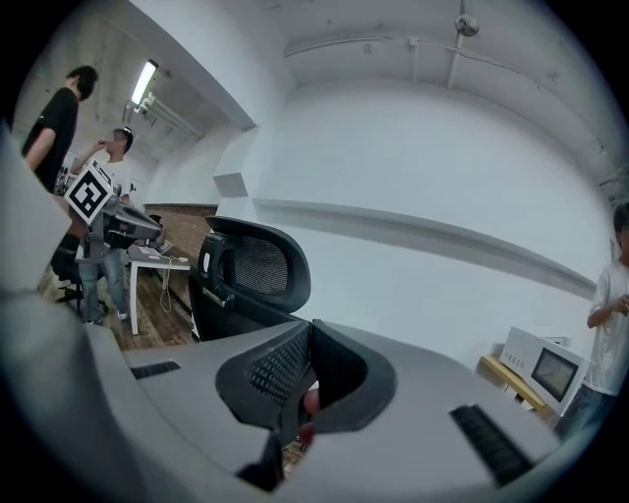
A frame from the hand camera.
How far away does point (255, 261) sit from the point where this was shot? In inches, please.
11.6 in
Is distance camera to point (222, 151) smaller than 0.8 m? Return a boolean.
false
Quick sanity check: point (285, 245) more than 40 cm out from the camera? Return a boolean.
false
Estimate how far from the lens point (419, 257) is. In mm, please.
856 mm
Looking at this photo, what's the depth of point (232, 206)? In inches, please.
46.8 in
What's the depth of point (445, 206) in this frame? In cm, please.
69.6 cm
